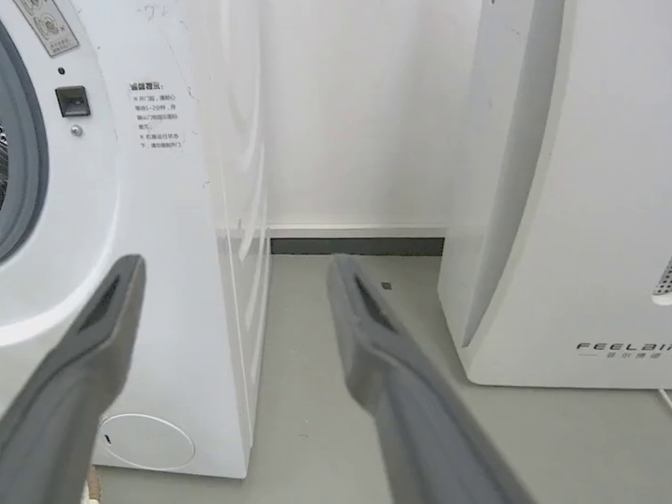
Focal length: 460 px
Which is at a greater distance from the camera, the spot at column 64, row 76 or the spot at column 471, row 392?
Answer:
The spot at column 471, row 392
Estimate the camera's range to the spot at column 134, row 60. Answer in millimetres.
Answer:
274 millimeters
I want to know how far the spot at column 288, row 394 is from the camera. Answer in millimetres.
Answer:
690 millimeters
the depth at the spot at column 495, row 172? Answer in millimetres.
Answer:
579 millimeters
If I'm looking through this camera, how far away is the spot at column 305, row 415? Answer in millimetres.
Answer:
665 millimeters
Along the viewing direction, how far away is the spot at column 450, row 238? Answer in millimetres.
Answer:
761 millimeters
how far the spot at column 288, row 394 from the spot at column 305, row 415
Answer in millimetres.
Answer:
42 millimeters
